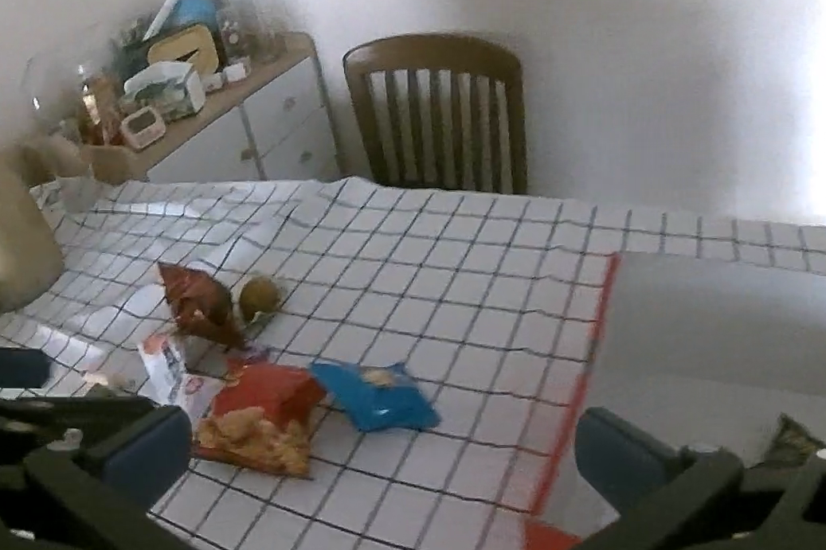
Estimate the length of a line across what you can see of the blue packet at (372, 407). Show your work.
Physical span: about 4.8 cm
Edges: (371, 432), (374, 366)
Apparent span = sqrt((374 - 371)^2 + (432 - 366)^2) = 66 px
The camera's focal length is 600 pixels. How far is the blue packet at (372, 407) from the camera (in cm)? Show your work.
Depth = focal length * physical span / apparent span = 600 * 4.8 / 66 = 43.6 cm
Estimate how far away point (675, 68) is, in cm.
105.2
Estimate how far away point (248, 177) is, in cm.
118.2
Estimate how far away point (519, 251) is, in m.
0.583
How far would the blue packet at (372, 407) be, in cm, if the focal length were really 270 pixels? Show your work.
Depth = focal length * physical span / apparent span = 270 * 4.8 / 66 = 19.6 cm
